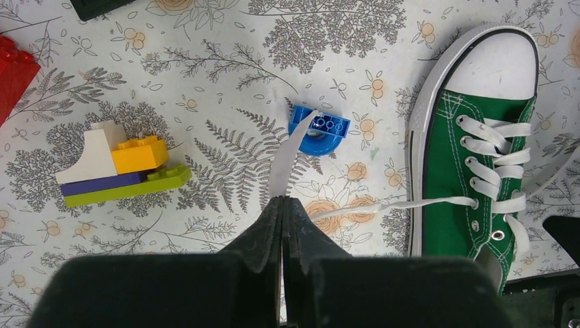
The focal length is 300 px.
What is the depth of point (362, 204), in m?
0.288
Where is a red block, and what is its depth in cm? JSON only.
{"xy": [18, 67], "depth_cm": 22.6}
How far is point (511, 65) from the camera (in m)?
0.218
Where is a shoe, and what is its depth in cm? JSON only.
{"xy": [470, 128], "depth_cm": 22.5}
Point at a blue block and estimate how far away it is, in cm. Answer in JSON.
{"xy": [127, 179], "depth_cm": 23.6}
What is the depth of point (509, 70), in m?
0.218
